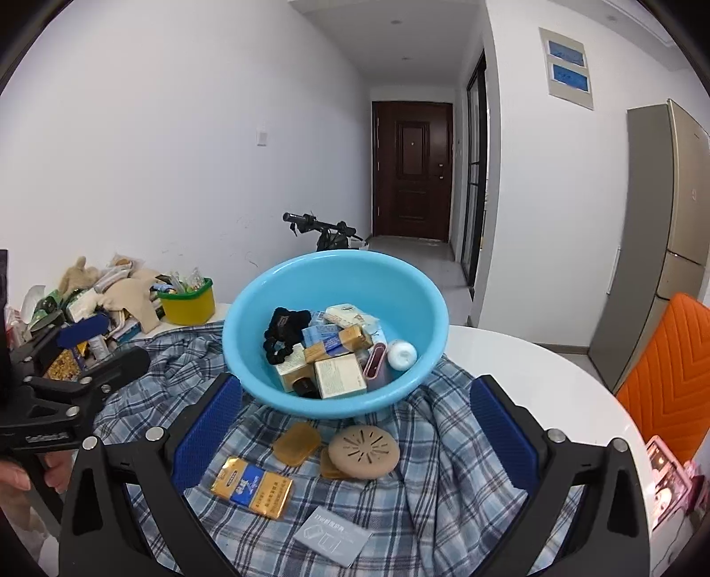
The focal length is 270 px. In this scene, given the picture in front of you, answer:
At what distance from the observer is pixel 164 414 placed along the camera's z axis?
0.31m

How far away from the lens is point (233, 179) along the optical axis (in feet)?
3.60

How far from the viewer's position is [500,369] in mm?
435

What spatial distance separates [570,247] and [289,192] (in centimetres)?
179.3

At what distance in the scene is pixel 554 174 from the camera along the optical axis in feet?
3.58

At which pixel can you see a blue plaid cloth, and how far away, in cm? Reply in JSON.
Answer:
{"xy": [444, 466], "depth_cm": 25.4}

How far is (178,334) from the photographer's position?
48.6 centimetres

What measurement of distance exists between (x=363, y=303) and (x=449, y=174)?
12.605ft

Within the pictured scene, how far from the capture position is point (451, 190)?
12.007 feet

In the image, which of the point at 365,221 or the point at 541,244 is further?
the point at 365,221

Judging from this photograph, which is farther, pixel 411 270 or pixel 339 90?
pixel 339 90

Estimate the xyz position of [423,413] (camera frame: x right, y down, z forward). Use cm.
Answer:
(9.6, 15.8, 34.2)

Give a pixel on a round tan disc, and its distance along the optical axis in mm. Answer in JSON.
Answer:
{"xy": [364, 451], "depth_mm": 275}

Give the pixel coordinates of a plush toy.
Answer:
(75, 278)

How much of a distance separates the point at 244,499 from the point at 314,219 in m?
1.02

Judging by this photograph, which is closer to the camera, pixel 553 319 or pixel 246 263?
pixel 246 263

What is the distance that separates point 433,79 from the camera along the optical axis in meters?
2.72

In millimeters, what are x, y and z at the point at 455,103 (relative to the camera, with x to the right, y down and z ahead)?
(1413, -2680, 2860)

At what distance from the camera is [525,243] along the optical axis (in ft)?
4.34

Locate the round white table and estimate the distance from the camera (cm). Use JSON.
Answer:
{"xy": [533, 369], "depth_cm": 42.6}

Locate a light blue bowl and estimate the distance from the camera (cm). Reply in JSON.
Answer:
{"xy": [284, 284], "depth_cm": 45.3}

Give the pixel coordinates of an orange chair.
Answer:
[675, 364]

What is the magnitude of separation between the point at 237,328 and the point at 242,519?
0.25 m
